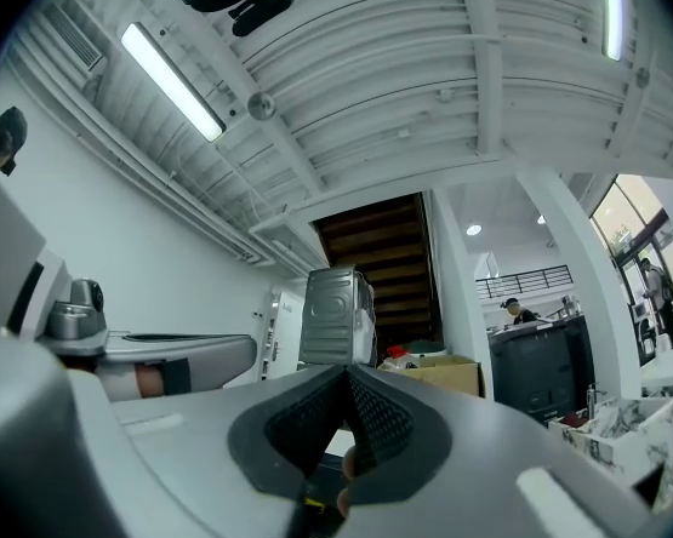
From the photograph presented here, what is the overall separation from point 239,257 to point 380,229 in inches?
81.22

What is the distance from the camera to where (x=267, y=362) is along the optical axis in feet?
8.923

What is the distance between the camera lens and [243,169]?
5.718ft

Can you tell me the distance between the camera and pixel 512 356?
0.818m

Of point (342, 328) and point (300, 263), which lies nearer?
point (342, 328)

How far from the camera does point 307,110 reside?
4.116ft

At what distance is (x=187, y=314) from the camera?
73.87 inches

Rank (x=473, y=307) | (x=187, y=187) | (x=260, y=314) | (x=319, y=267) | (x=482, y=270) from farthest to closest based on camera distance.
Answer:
(x=482, y=270) → (x=319, y=267) → (x=260, y=314) → (x=187, y=187) → (x=473, y=307)

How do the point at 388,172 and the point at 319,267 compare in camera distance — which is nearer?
the point at 388,172

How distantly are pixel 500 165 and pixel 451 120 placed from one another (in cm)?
58.4

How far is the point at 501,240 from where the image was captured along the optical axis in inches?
206.24

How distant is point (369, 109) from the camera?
1215 millimetres

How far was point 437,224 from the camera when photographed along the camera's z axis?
177.2 centimetres

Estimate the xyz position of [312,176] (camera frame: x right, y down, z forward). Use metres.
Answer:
(-0.242, -0.901, 1.691)

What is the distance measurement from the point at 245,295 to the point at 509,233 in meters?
7.886

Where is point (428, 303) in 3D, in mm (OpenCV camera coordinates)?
(1293, 483, 2374)

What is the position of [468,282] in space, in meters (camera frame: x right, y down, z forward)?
(0.881, 0.088, 1.055)

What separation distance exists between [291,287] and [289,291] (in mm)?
137

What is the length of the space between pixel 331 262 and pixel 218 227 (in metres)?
1.499

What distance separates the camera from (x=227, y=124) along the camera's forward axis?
125.1 cm

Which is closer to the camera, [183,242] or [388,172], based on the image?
[388,172]

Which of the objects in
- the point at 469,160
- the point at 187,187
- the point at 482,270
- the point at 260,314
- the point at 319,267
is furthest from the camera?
the point at 482,270

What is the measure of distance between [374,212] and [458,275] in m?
1.194
